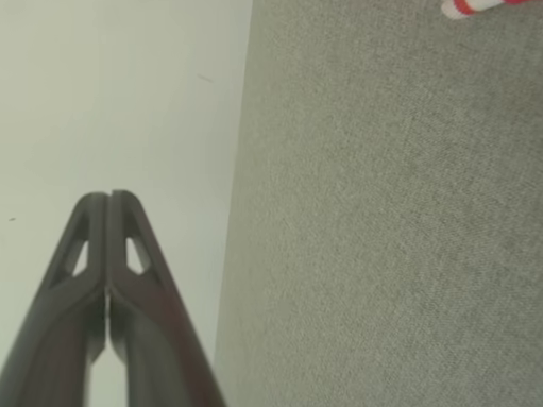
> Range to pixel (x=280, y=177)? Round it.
roughly 0.35 m
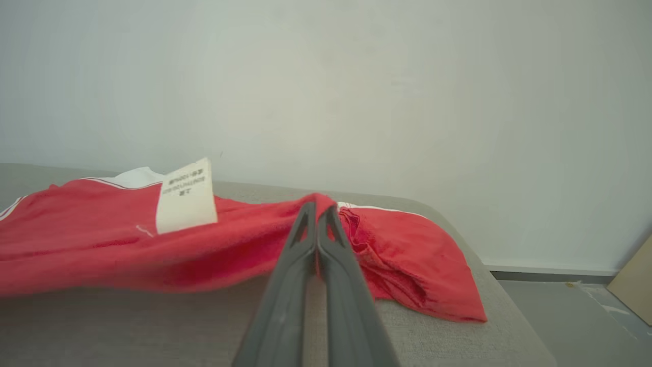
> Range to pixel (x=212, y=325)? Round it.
roughly 0.21 m
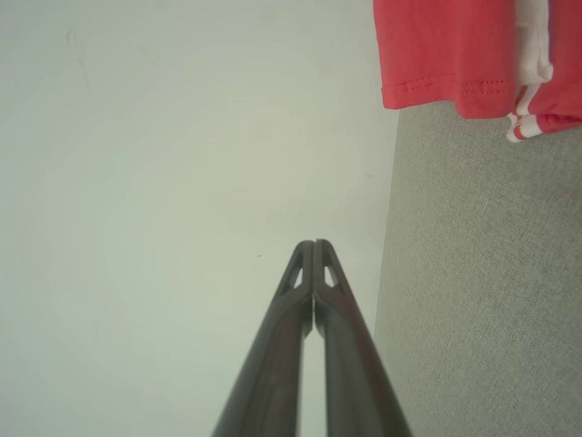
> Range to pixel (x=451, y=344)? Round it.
roughly 0.23 m
